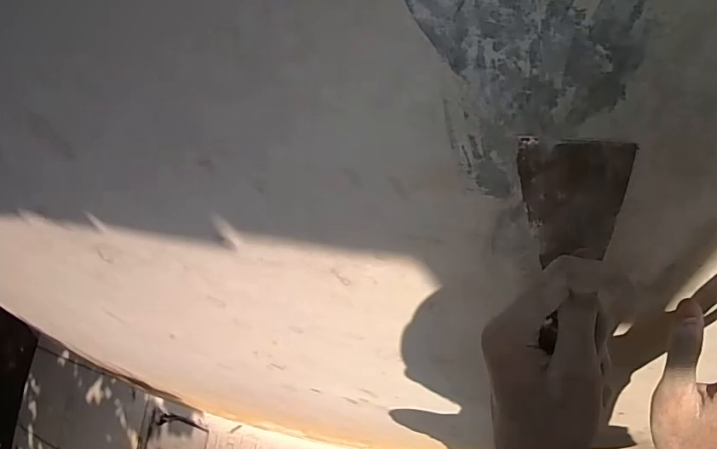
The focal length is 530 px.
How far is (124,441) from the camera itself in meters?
1.872

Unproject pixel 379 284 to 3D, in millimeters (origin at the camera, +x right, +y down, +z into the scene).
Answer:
(17, 48, 419)

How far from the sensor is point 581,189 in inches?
8.93

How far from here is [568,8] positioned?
170mm

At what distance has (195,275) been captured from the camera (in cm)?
52.4

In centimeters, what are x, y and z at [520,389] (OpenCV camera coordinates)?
(7.1, 7.5, 22.1)

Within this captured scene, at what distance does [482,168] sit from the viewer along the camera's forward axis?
0.860 ft

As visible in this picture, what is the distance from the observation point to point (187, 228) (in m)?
0.414

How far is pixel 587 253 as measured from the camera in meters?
0.229

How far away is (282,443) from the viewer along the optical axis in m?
1.670

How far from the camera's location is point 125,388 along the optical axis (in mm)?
1981
